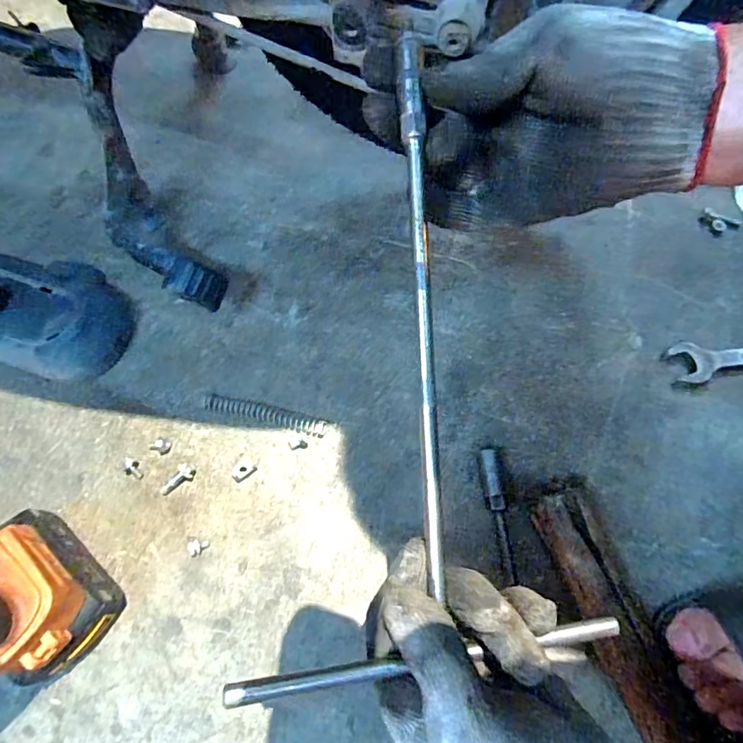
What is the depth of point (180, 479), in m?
0.411
